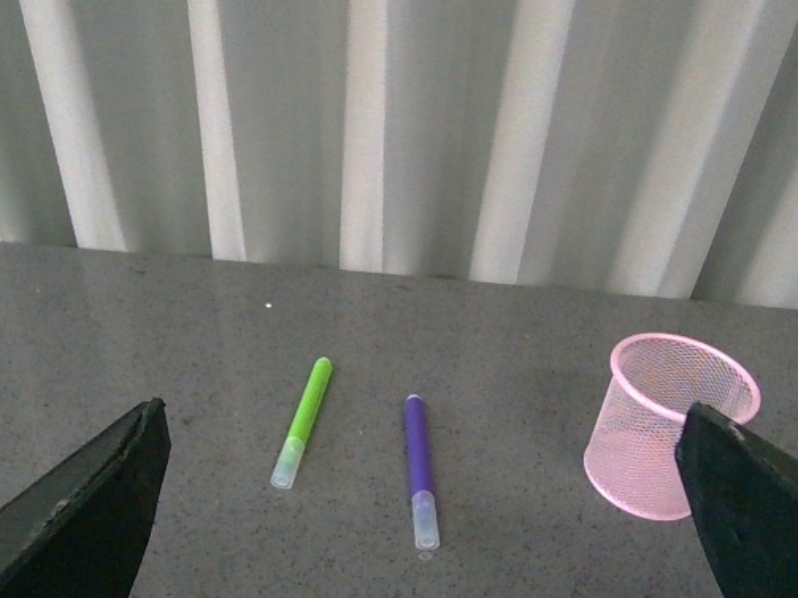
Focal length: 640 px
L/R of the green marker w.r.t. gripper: left
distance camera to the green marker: 44 centimetres
